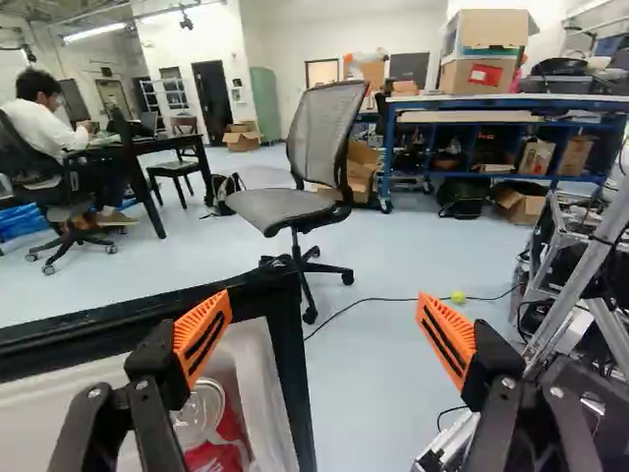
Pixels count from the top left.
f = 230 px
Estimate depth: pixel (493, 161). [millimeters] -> ~2102 mm
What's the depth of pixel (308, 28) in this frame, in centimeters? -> ~565.5 cm
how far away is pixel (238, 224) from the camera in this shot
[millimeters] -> ~2260 mm
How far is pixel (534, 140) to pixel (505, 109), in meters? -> ~0.357 m
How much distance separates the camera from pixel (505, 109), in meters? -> ~1.844 m
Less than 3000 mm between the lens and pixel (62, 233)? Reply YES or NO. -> YES
